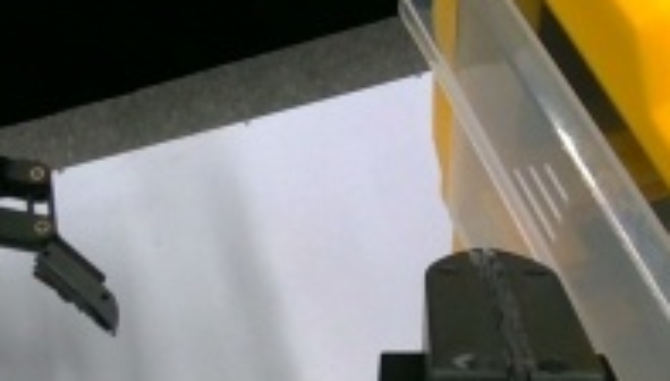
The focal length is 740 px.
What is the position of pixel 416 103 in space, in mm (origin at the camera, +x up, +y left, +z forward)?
(59, -57, 514)

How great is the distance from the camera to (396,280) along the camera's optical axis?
0.432 meters

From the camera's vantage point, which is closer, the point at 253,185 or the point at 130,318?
the point at 130,318

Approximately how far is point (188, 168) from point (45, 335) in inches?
5.22

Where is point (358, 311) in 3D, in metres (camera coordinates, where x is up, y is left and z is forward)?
(-0.069, -0.014, 0.421)

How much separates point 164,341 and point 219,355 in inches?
1.28

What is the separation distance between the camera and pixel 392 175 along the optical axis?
47.7 centimetres

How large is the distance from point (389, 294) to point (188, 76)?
0.955 metres

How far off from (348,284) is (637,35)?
348 mm

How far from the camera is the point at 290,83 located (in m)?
1.283

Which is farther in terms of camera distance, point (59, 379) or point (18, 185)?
point (59, 379)

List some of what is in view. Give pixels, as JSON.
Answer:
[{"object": "drawer lip", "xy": [576, 216]}]

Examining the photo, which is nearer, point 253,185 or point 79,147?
point 253,185

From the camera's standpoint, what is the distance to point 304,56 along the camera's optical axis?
4.325 feet

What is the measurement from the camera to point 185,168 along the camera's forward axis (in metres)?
0.490

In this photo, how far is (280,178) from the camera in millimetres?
482

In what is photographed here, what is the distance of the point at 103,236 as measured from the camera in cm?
46.5

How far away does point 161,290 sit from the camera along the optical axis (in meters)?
0.440
